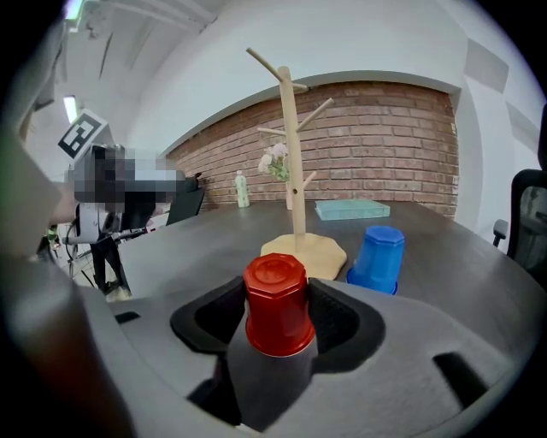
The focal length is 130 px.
Question: What's the 3D distance the point at (196, 234) to the point at (254, 98)?
Answer: roughly 83.8 cm

Question: What's the 3D distance the point at (295, 250) to the point at (267, 236)?
Answer: roughly 12.0 cm

Question: What's the 3D distance the point at (244, 201) to the point at (247, 152)?
Answer: roughly 38.5 cm

